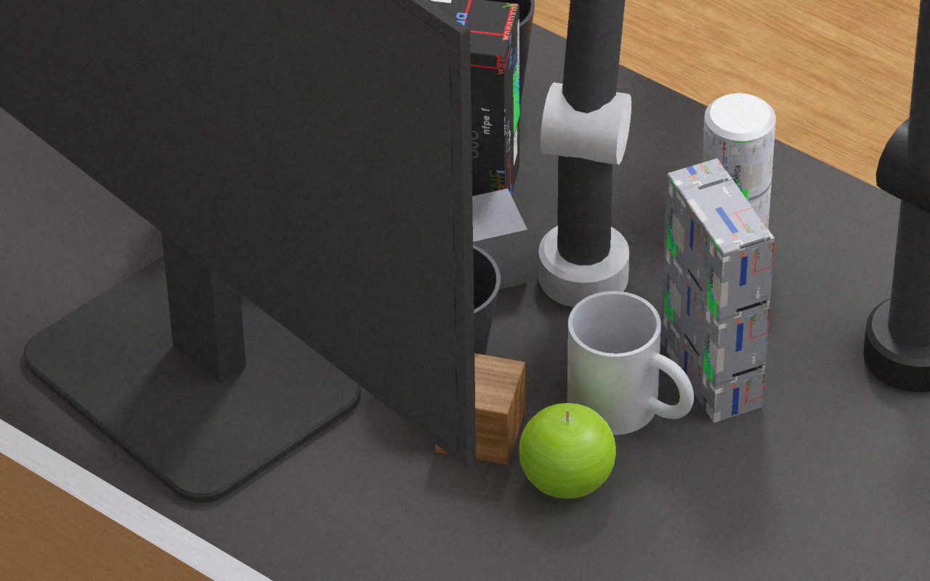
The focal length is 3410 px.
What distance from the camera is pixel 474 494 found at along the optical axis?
245.2 centimetres

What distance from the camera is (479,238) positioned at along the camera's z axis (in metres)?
2.561

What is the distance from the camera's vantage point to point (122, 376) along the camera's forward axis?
252.7 centimetres

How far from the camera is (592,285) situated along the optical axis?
8.416 feet

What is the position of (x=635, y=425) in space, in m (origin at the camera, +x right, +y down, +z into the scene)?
(0.125, 0.099, 2.491)

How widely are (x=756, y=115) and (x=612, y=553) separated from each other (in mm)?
360

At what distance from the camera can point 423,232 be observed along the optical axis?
2161mm

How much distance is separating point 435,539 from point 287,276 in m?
0.231

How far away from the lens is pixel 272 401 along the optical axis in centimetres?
250.7

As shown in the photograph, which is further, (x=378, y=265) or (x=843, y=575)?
(x=843, y=575)

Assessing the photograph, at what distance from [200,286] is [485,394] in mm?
221

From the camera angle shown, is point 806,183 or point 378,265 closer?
point 378,265

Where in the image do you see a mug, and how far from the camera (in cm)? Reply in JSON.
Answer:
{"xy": [620, 362], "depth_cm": 243.9}

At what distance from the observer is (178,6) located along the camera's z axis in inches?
88.81

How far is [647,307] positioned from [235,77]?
0.394 m

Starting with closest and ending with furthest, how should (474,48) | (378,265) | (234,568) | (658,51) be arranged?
(234,568) < (378,265) < (474,48) < (658,51)

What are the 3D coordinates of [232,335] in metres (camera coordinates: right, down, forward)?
(-0.170, 0.033, 2.500)

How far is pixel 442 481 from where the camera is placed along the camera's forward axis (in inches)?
96.91
